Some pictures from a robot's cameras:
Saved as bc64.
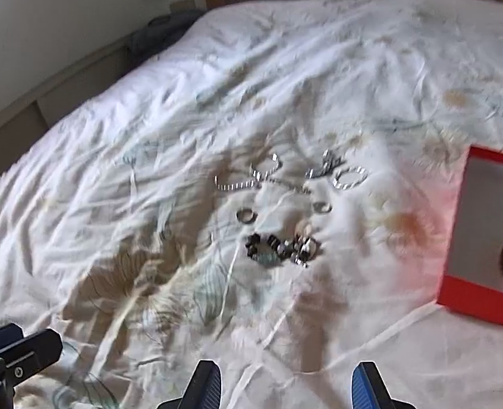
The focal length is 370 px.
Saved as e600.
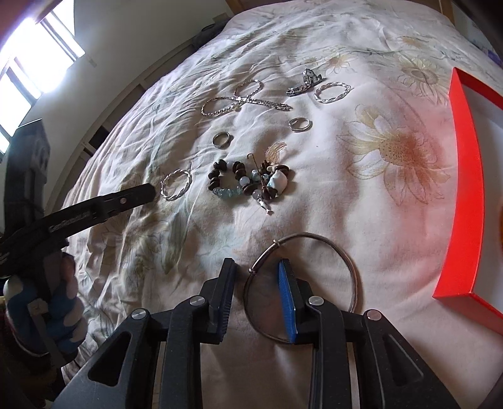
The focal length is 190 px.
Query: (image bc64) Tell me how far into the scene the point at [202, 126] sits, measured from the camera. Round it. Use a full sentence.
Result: From the lens, the point at [202, 126] is about 63 cm away.
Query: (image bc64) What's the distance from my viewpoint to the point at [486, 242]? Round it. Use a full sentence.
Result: Seen from the camera, the point at [486, 242] lies at a depth of 29 cm.
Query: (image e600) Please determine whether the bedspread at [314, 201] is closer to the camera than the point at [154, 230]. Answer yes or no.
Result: yes
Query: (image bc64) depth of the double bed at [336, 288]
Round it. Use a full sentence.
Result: The range from the camera to the double bed at [336, 288] is 30 cm.
